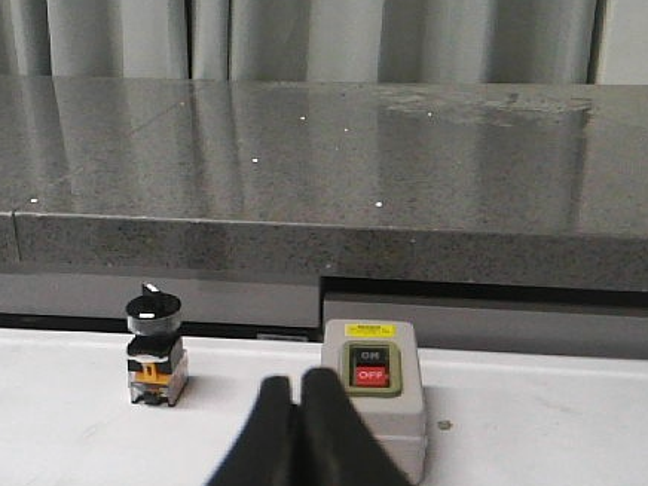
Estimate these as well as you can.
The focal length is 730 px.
The spot at <360, 24> lies at roughly 42.0 inches from the camera.
As for the spot at <571, 237> and the spot at <275, 192>, the farther away is the spot at <275, 192>.
The range from the camera to the spot at <354, 348> is 17.2 inches.
Looking through the camera, the spot at <193, 378> is about 19.7 inches away.
